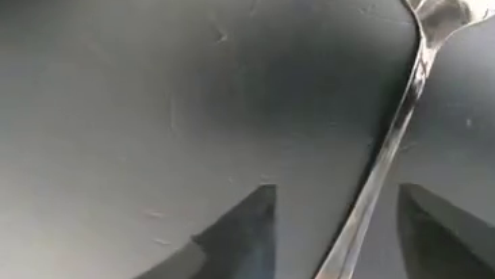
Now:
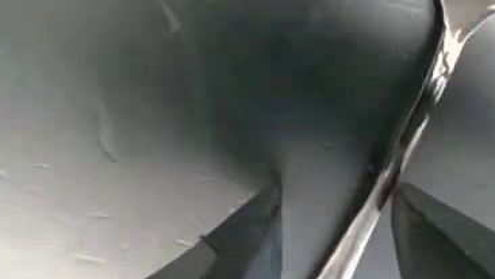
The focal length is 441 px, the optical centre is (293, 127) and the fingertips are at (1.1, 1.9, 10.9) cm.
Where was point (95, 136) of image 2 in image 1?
[166, 125]
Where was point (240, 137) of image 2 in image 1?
[270, 124]
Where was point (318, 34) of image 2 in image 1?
[326, 41]
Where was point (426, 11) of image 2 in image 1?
[406, 24]
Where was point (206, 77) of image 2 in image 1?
[245, 76]
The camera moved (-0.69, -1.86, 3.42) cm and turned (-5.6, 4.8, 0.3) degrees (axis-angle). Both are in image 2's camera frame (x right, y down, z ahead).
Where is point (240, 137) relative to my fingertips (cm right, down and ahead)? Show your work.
Same point in image 1: (270, 124)
Lens distortion: small
Corrected for the turn = (270, 124) rotated by (5.6, -4.8, -0.3) degrees = (232, 81)
Parallax in y = 81 - 137 = -56 px
Pixels from centre = 81 - 127 = -46 px
Depth = (focal length · move down - pixels from centre · move ahead) / parallax = (441 · (-1.86) - (-46) · 3.42) / (-56) = (-820.26 - (-157.32)) / (-56) = -662.94 / (-56) = 11.8 cm
Right of the camera = (x - centre x) · depth / focal length = (240 - 293) · 11.8 / 441 = -1.4 cm
Down from the camera = (y - centre y) · depth / focal length = (137 - 127) · 11.8 / 441 = 0.3 cm
Offset = (right, down, depth) - fingertips = (-1.4, 0.3, 11.8) - (1.1, 1.9, 10.9) = (-2.5, -1.6, 0.9) cm
Would the fingertips close on that exact spot? maybe
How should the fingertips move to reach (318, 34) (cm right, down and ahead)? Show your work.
Same point in image 1: (326, 41)
Lens distortion: small
Corrected for the turn = (326, 41) rotated by (5.6, -4.8, -0.3) degrees = (289, -5)
Parallax in y = -5 - 34 = -39 px
Pixels from centre = -5 - 127 = -132 px
Depth = (focal length · move down - pixels from centre · move ahead) / parallax = (441 · (-1.86) - (-132) · 3.42) / (-39) = (-820.26 - (-451.44)) / (-39) = -368.82 / (-39) = 9.5 cm
Right of the camera = (x - centre x) · depth / focal length = (318 - 293) · 9.5 / 441 = 0.5 cm
Down from the camera = (y - centre y) · depth / focal length = (34 - 127) · 9.5 / 441 = -2.0 cm
Offset = (right, down, depth) - fingertips = (0.5, -2.0, 9.5) - (1.1, 1.9, 10.9) = (-0.6, -3.9, -1.4) cm
Would the fingertips close on that exact spot? no
